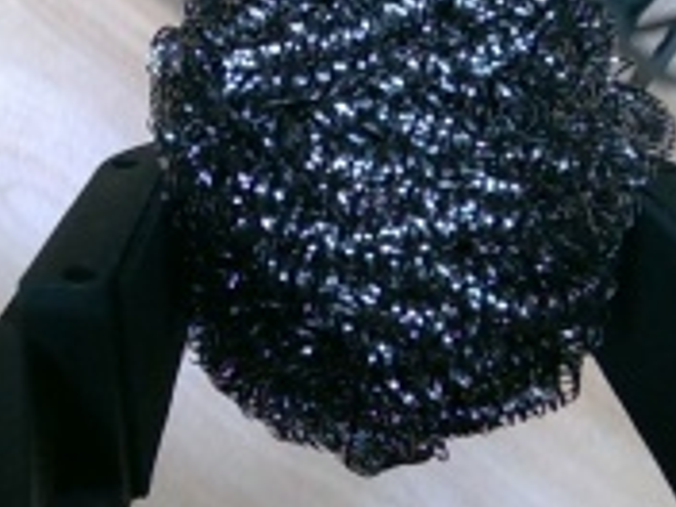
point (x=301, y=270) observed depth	7.0 cm
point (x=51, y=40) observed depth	23.0 cm
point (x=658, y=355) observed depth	8.4 cm
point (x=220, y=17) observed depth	7.1 cm
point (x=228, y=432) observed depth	24.5 cm
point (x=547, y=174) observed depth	7.0 cm
